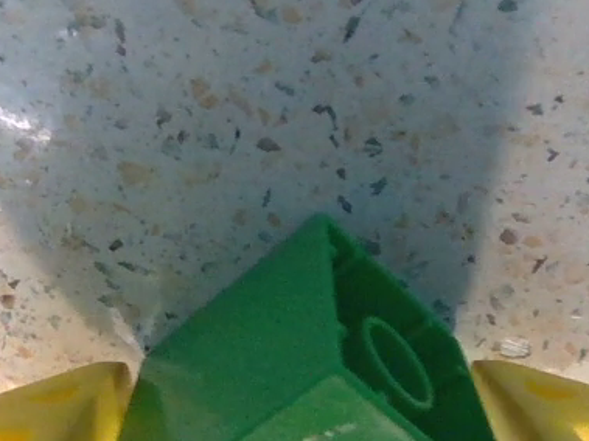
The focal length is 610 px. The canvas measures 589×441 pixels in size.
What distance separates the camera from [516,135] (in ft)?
0.262

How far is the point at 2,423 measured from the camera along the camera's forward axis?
0.239ft

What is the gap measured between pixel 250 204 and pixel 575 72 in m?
0.046

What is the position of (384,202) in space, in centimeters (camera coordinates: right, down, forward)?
(1.2, -0.3, 8.4)

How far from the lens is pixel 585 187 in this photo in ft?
0.274

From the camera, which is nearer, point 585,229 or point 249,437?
point 249,437

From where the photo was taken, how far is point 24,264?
88 mm

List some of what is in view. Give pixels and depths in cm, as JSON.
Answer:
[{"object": "table", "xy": [258, 22], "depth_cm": 7.3}]

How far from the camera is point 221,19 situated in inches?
2.85

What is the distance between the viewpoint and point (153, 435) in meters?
0.078

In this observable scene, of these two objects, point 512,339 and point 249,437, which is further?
point 512,339

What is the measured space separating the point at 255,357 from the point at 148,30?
0.042 m

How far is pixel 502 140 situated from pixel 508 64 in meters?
0.010

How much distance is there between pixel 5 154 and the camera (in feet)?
0.263

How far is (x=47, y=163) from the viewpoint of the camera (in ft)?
0.266

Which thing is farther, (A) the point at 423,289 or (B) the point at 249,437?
(A) the point at 423,289

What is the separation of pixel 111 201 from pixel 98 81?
1.7cm

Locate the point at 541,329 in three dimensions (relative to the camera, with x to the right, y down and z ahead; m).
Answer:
(0.038, 0.017, 0.095)
